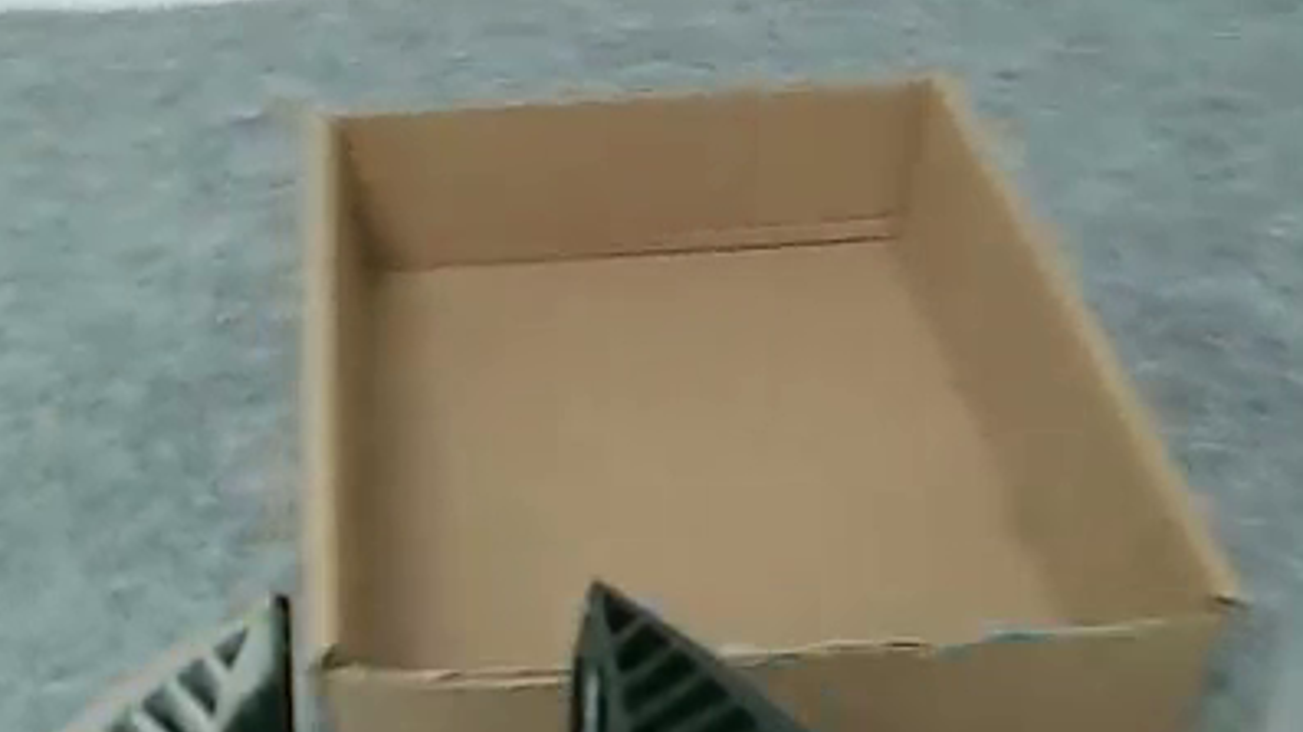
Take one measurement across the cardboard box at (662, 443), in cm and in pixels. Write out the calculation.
Real size: about 16.9 cm
Edge pixels: (306, 466), (1144, 414)
Size in pixels = sqrt((1144 - 306)^2 + (466 - 414)^2) = 840 px
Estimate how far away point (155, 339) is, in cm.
38.9
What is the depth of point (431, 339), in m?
0.394
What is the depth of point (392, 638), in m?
0.329
